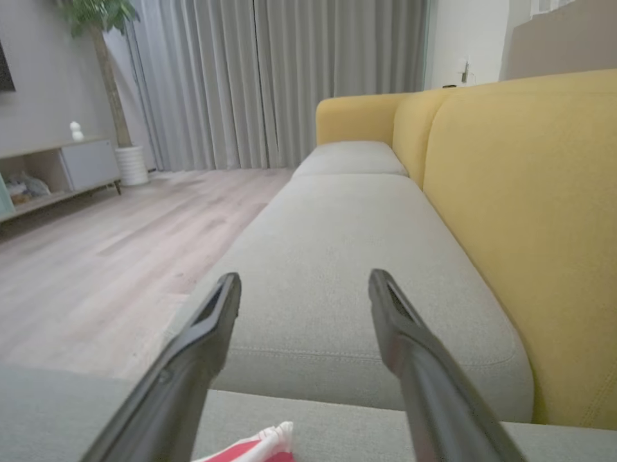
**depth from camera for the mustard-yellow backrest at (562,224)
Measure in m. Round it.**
0.4 m

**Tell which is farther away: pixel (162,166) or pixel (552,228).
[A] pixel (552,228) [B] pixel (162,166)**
[B] pixel (162,166)

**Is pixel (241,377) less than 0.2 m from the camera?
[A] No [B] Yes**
[A] No

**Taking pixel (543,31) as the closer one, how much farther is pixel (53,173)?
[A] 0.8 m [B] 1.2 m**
[B] 1.2 m

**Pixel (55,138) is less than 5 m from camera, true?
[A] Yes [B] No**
[A] Yes

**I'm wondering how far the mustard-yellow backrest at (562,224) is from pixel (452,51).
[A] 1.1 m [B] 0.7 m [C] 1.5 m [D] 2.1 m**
[D] 2.1 m

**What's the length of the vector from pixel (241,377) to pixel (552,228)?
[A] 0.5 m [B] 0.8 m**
[A] 0.5 m

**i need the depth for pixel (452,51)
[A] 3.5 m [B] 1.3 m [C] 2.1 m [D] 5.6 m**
[C] 2.1 m

